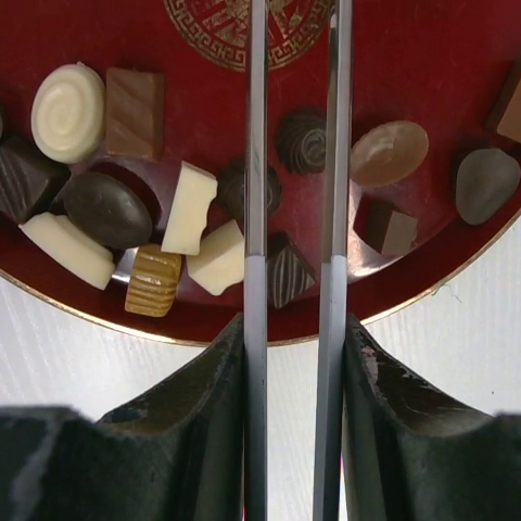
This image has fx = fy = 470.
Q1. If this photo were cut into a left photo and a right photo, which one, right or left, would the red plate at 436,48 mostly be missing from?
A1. left

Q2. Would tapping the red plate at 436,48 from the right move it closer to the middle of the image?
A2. yes

